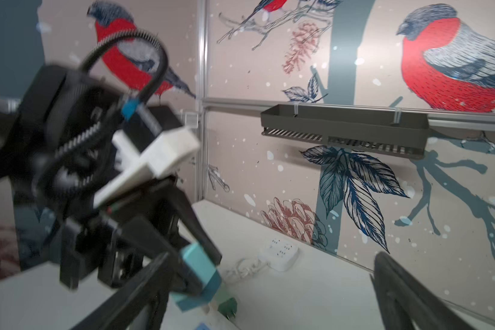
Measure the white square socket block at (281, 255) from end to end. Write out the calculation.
True size ≈ 8.6 cm
Edge pixels: (266, 246), (293, 262)
Apparent size = √((293 − 266)² + (262 − 246)²) = 31 px
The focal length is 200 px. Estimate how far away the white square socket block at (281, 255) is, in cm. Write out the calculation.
Distance = focal length × true size / apparent size = 200 × 8.6 / 31 = 55.5 cm
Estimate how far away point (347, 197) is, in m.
0.637
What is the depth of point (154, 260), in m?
0.085
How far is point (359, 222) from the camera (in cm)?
62.0
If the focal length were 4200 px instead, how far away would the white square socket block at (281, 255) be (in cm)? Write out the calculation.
Distance = focal length × true size / apparent size = 4200 × 8.6 / 31 = 1165.2 cm
